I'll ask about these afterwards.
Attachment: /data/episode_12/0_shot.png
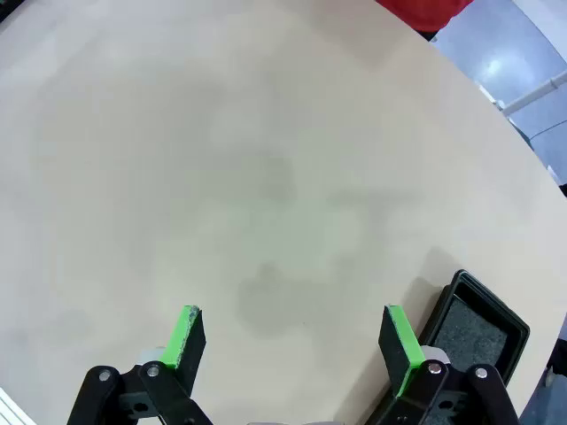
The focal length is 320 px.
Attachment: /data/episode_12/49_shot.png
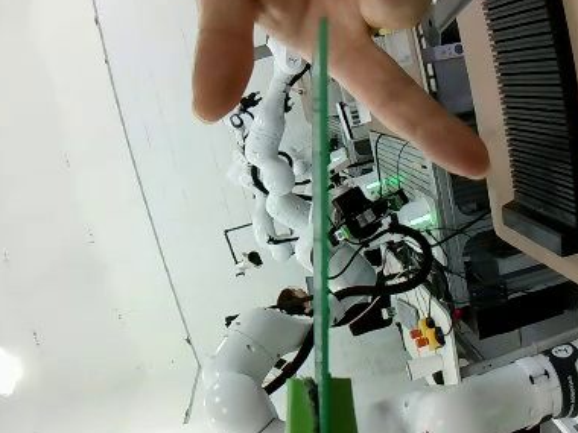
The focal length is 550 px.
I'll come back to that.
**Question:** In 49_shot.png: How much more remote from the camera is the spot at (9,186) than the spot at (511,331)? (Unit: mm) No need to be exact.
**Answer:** 2280 mm.

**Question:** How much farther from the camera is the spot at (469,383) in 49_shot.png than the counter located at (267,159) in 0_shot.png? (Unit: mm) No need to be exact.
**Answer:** 528 mm.

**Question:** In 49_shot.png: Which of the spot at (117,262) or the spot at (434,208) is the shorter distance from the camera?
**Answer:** The spot at (434,208).

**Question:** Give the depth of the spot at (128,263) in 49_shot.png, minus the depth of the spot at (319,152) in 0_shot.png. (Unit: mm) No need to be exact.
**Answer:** 4765 mm.

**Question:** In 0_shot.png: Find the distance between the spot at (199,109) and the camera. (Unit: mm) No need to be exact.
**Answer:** 263 mm.

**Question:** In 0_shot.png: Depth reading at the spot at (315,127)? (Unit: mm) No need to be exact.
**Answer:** 277 mm.

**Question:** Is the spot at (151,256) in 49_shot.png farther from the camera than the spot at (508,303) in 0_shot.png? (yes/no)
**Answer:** Yes.

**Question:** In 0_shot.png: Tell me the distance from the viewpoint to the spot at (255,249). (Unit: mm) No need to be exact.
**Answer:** 252 mm.

